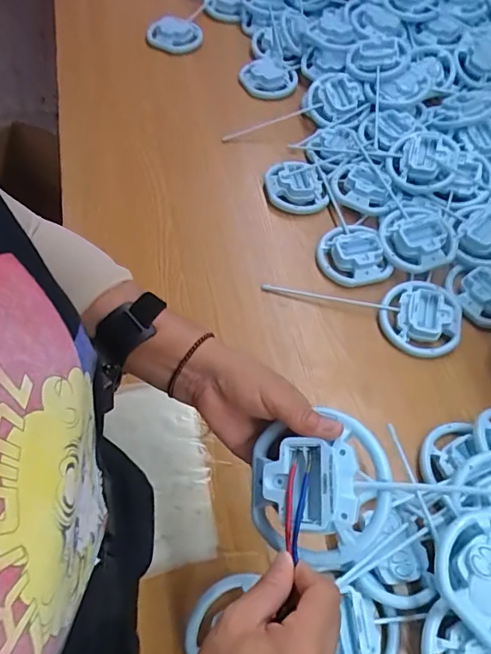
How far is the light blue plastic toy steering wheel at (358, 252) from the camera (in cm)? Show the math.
Edges: (317, 267), (392, 267)
True size ≈ 10.3 cm
Size in pixels = 392 − 317 = 75 px
Focal length ≈ 490 px
Depth = focal length × true size ÷ size in pixels = 490 × 10.3 ÷ 75 = 67.3 cm
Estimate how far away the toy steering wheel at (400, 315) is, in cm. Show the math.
Edges: (264, 284), (434, 358)
True size ≈ 23.6 cm
Size in pixels = √((434 − 264)² + (358 − 284)²) = 185 px
Depth = focal length × true size ÷ size in pixels = 490 × 23.6 ÷ 185 = 62.5 cm
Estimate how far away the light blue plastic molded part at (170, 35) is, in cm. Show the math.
Edges: (145, 36), (203, 36)
True size ≈ 11.1 cm
Size in pixels = 203 − 145 = 58 px
Depth = focal length × true size ÷ size in pixels = 490 × 11.1 ÷ 58 = 93.8 cm
